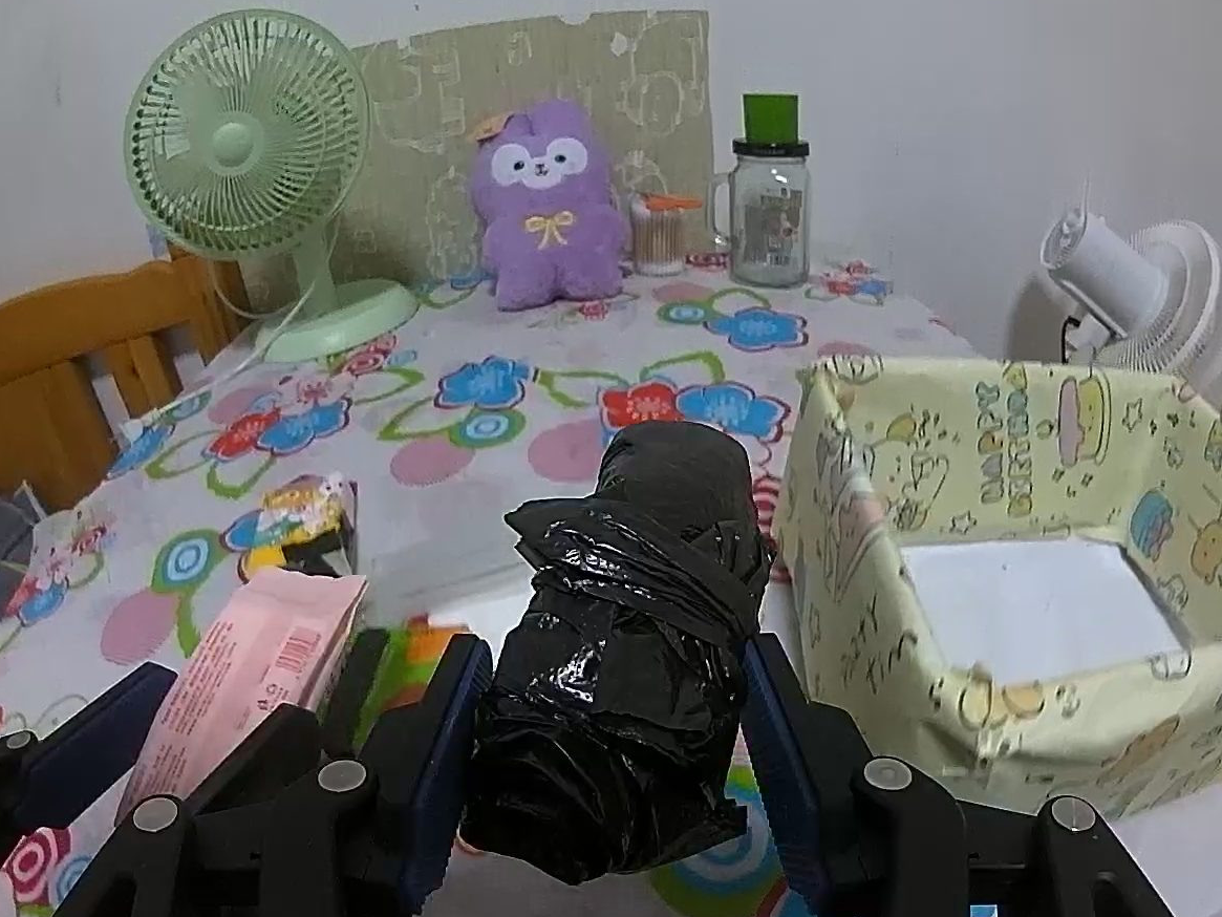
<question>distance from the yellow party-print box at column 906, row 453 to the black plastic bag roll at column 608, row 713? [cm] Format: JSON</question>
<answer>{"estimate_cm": 19.6}</answer>
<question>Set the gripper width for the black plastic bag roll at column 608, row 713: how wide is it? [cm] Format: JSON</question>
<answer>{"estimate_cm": 4.1}</answer>
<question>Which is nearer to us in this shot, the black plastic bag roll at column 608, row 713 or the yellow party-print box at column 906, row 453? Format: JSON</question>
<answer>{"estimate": "black plastic bag roll"}</answer>
